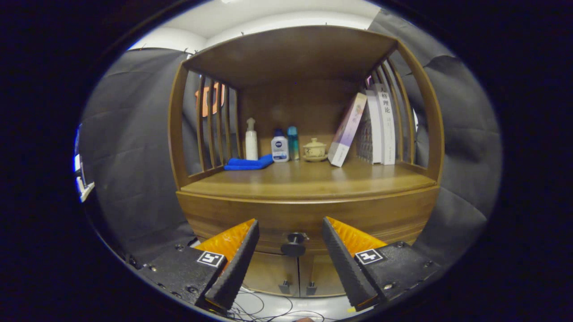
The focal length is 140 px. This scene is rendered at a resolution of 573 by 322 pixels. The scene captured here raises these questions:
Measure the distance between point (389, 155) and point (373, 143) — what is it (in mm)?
63

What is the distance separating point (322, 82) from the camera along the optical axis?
476 millimetres

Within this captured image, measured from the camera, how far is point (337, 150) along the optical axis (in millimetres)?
370

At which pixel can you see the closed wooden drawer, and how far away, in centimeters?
(305, 219), 20.2 centimeters

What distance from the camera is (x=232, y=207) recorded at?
0.722ft

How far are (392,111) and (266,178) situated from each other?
1.314 feet

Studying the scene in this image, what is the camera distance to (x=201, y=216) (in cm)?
23.4

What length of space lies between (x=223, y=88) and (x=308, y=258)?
2.201 feet

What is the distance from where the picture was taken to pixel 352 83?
0.46 m

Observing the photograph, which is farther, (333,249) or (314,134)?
(314,134)

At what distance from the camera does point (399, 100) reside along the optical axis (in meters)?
0.26

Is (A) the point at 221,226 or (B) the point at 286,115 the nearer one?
(A) the point at 221,226

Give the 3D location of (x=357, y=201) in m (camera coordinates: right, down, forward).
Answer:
(0.097, 0.063, 0.186)

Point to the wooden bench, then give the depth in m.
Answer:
[309,181], 0.276 m

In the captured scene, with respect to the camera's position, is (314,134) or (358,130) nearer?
(358,130)

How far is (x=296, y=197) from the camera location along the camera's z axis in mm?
211

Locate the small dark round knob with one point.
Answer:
(293,244)

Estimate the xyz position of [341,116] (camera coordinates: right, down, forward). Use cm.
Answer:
(19.6, -20.3, 50.0)

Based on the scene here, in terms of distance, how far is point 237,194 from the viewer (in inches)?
9.10

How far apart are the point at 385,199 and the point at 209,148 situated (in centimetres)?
46.5
